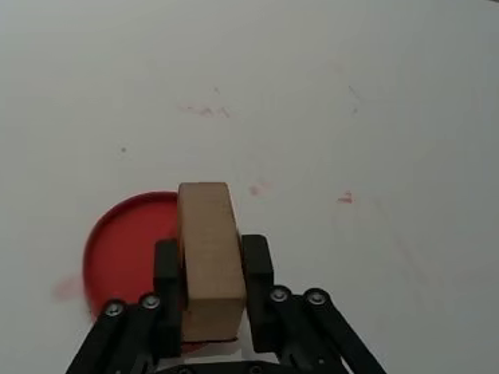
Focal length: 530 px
Looking at the stamp at pixel [211, 259], how wide is it? A rough figure will do.

Around 17 mm

What's the 3D distance the stamp at pixel [211, 259] to the white table at pixel [373, 105]? A rough figure will do.

Around 173 mm

how big is the stamp at pixel [211, 259] lengthwise
A rough figure will do.

Around 48 mm

